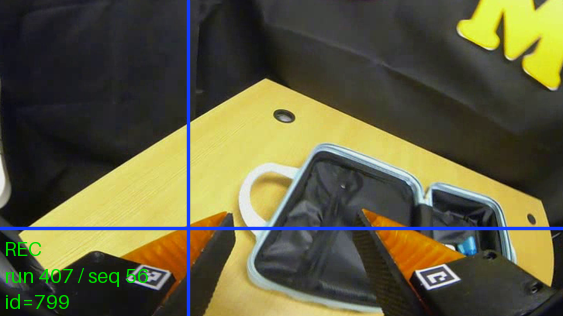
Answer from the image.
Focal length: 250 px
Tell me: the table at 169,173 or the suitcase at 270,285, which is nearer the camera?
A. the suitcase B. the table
A.
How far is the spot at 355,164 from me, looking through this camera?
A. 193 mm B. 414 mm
B.
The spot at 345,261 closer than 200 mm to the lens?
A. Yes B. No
B.
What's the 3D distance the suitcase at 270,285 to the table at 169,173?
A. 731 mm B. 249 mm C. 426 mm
B.
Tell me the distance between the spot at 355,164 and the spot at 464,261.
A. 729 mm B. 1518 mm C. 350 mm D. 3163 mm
C.
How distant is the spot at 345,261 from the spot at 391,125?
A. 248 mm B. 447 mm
B.
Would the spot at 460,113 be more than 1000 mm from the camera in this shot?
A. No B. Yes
A.
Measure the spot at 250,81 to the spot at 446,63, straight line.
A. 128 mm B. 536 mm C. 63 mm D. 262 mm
B.
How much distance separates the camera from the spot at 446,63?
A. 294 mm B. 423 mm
B.
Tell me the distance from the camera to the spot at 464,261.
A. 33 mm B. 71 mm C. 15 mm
B.
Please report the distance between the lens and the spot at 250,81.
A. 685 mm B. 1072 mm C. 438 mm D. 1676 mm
A.
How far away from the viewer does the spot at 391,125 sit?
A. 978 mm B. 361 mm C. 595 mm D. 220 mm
C.
